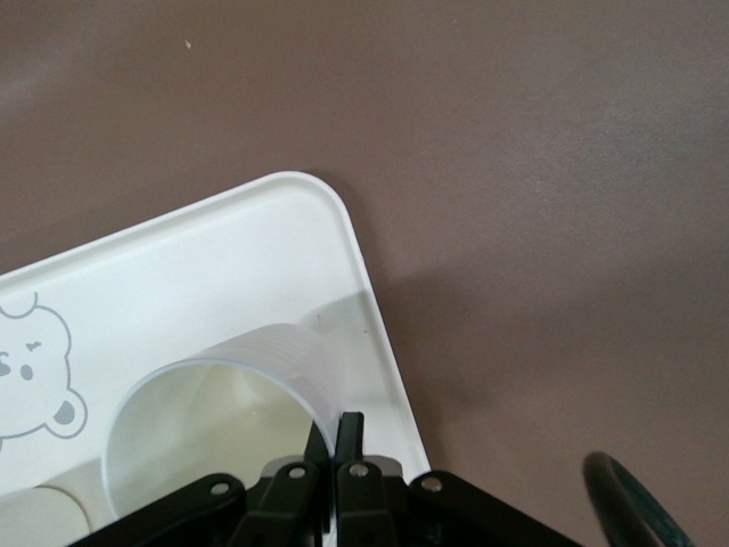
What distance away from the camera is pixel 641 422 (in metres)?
0.219

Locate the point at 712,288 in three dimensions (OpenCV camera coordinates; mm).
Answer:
(167, 7, 211)

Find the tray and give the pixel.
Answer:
[229, 262]

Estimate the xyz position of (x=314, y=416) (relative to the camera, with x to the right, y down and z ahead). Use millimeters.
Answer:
(-16, 44, 136)

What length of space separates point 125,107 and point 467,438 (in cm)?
26.5

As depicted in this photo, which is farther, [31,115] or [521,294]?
[31,115]

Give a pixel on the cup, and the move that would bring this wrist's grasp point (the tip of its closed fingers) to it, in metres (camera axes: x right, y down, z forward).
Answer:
(218, 416), offset (-0.055, 0.002, 0.029)

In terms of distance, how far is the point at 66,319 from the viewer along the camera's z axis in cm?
26.4

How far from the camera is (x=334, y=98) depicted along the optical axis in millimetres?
233

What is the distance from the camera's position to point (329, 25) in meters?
0.231

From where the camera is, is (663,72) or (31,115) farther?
(31,115)

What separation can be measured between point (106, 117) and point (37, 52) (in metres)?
0.058

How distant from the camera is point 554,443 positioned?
0.226m

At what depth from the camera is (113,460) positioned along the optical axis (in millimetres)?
139

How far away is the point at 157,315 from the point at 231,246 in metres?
0.062

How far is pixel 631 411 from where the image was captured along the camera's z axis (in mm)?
219

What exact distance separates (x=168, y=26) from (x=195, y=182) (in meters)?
0.088

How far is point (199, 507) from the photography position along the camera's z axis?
10.2cm

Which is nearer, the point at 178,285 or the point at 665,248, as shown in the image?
the point at 665,248
